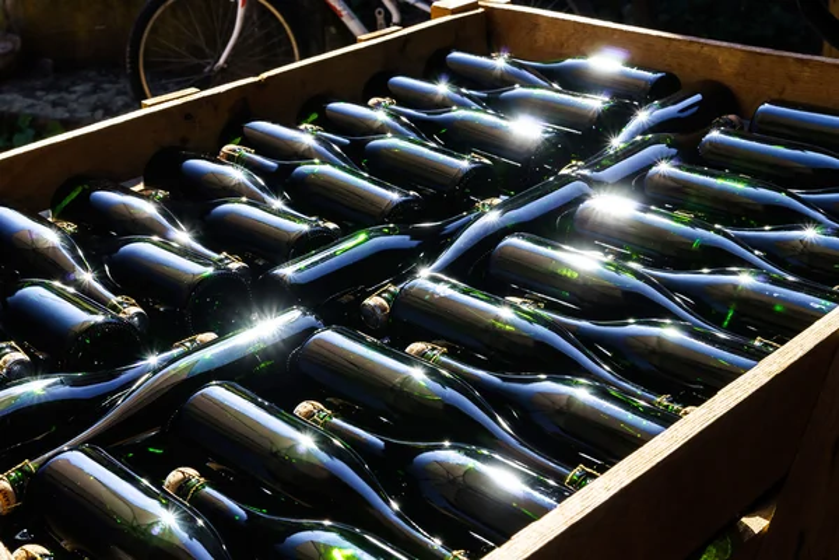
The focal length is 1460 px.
Q: Which of these two is further from the camera: the dark green bottle @ column 416, row 401, the wooden plank @ column 168, row 97?
1. the wooden plank
2. the dark green bottle
A: 1. the wooden plank
Q: Give me the depth of the bottle neck @ column 341, row 429.
1. 0.85 m
2. 0.37 m
3. 1.30 m
4. 0.56 m
A: 3. 1.30 m
Q: Range to the green glass bottle @ column 448, row 482?
1. 0.59 m
2. 1.25 m
A: 2. 1.25 m
Q: What distance separates the spot at pixel column 162, row 255 from the camera?
1. 1.51 m
2. 3.27 m
A: 1. 1.51 m
Q: From the viewpoint of this shot, is the spot at pixel column 621, row 331 under 0.6 m away?
1. No
2. Yes
A: 1. No
Q: If I drew a straight line from the dark green bottle @ column 416, row 401 to the wooden plank @ column 168, row 97, how long would it be?
1. 0.74 m
2. 1.33 m
A: 1. 0.74 m
Q: Out of the spot at pixel column 165, row 214 and the spot at pixel column 41, row 363, which one is the farther away?
1. the spot at pixel column 41, row 363
2. the spot at pixel column 165, row 214
A: 2. the spot at pixel column 165, row 214
